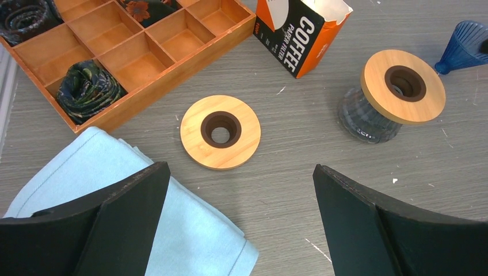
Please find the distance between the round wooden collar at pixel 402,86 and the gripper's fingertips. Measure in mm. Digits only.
329

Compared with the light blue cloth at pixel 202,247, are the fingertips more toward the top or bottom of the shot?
top

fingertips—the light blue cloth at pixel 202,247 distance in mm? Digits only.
179

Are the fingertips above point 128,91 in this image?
no

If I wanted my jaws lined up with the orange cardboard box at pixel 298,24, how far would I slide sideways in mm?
86 to the right

